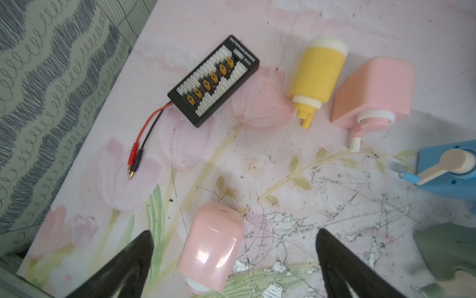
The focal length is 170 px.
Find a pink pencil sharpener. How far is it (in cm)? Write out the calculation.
Location: (214, 247)
Opposite edges: (186, 239), (234, 258)
Apparent size = sqrt((234 - 186)**2 + (258 - 239)**2) = 52 px
Physical size ~ 5.1 cm
Distance = focal length * physical size / apparent size = 170 * 5.1 / 52 = 16.7 cm
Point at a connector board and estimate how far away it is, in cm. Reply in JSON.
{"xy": [214, 80], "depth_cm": 26.2}
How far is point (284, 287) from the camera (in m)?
0.225
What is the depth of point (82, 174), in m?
0.263
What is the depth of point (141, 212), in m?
0.250
